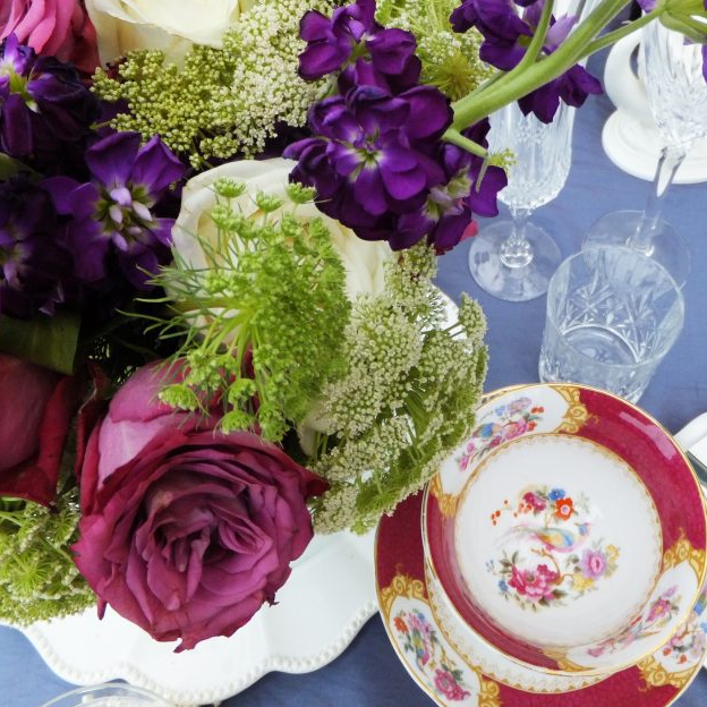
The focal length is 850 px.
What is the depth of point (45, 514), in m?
0.24
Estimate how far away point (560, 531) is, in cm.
37.7
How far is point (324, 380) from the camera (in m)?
0.24
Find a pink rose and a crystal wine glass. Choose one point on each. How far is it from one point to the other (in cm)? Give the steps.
Pink rose: pixel (185, 518), depth ~ 22.6 cm
Crystal wine glass: pixel (695, 98), depth ~ 40.2 cm
Offset in the image plane ~ 24.6 cm
Depth offset = 40.2 - 22.6 = 17.6 cm
Straight-line distance = sqrt(offset in the image plane**2 + depth offset**2) = sqrt(24.6**2 + 17.6**2) = 30.2 cm
